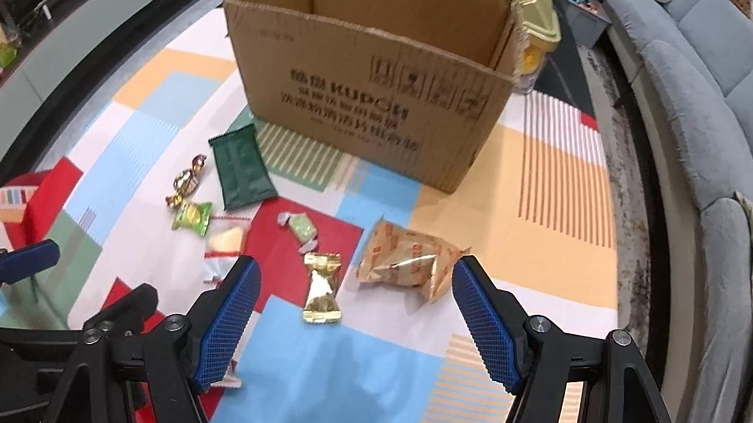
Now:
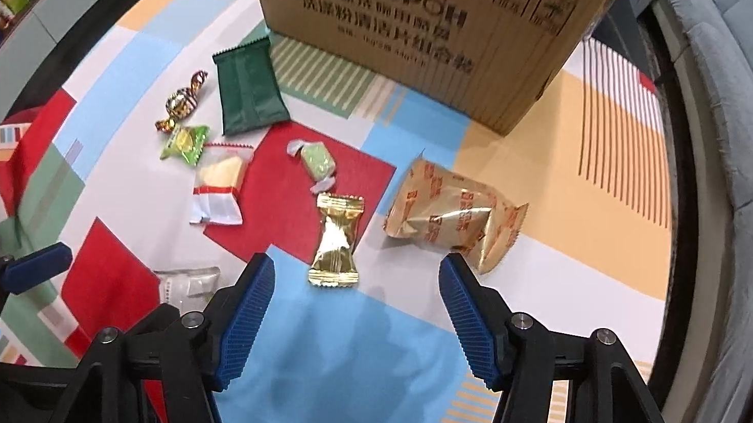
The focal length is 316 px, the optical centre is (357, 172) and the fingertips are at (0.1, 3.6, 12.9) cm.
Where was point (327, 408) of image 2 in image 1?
[319, 418]
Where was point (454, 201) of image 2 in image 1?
[408, 252]
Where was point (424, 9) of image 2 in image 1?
[377, 107]
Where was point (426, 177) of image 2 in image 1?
[386, 235]
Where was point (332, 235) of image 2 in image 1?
[318, 284]
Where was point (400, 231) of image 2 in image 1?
[369, 277]
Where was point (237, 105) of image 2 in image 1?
[234, 184]
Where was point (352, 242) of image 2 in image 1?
[334, 288]
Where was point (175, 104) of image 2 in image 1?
[182, 183]
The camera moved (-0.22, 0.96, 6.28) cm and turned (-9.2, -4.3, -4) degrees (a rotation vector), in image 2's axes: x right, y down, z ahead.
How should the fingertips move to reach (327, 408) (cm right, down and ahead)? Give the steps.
Same point in image 1: (319, 418)
Lens distortion: too large to triangulate
Estimated depth ~ 15.3 cm
Right of the camera ~ -1.8 cm
Down from the camera ~ 14.5 cm
From the fingertips = (right, down, depth) - fingertips = (-1.8, 14.5, 15.3) - (0.1, 3.6, 12.9) = (-1.9, 10.9, 2.4) cm
Is that point where the fingertips would close? no
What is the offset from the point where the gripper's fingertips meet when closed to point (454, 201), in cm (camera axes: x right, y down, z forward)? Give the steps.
Same point in image 1: (408, 252)
Lens distortion: too large to triangulate
Estimated depth ~ 17.0 cm
Right of the camera ~ 5.5 cm
Down from the camera ~ 1.6 cm
From the fingertips = (right, down, depth) - fingertips = (5.5, 1.6, 17.0) - (0.1, 3.6, 12.9) = (5.4, -2.0, 4.1) cm
Is that point where the fingertips would close? no
